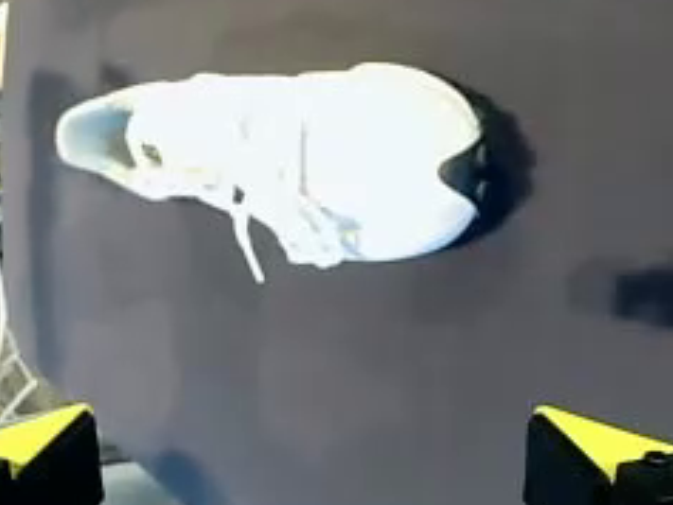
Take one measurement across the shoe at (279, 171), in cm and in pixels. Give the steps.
Real size ≈ 9.3 cm
Endpoints: (273, 75), (286, 256)
Size in pixels = √((286 − 273)² + (256 − 75)²) = 181 px
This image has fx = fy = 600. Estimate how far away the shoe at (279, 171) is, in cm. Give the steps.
Distance = focal length × real size ÷ size in pixels = 600 × 9.3 ÷ 181 = 30.8 cm
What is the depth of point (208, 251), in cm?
47.6
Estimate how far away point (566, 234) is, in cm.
26.7
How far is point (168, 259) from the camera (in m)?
0.524
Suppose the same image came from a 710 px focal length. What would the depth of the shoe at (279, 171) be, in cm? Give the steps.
Distance = focal length × real size ÷ size in pixels = 710 × 9.3 ÷ 181 = 36.5 cm
